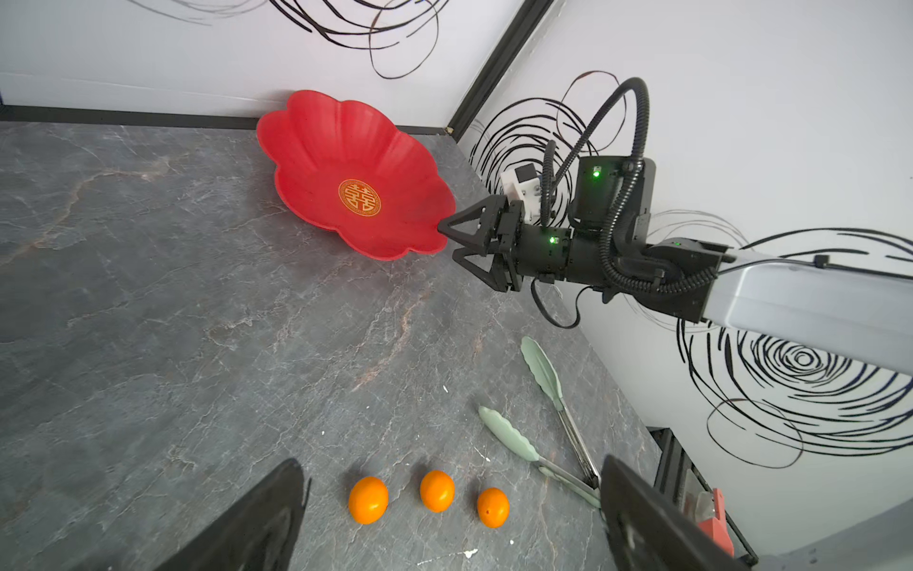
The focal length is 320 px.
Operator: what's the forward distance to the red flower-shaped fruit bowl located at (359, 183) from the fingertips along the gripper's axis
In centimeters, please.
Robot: approximately 41.5 centimeters
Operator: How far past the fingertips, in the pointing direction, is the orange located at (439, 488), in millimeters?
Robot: approximately 128 millimeters
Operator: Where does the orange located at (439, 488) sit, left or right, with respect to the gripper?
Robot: left
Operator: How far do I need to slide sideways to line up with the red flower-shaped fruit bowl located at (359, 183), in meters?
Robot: 0.129 meters to the left
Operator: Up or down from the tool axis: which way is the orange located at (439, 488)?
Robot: down
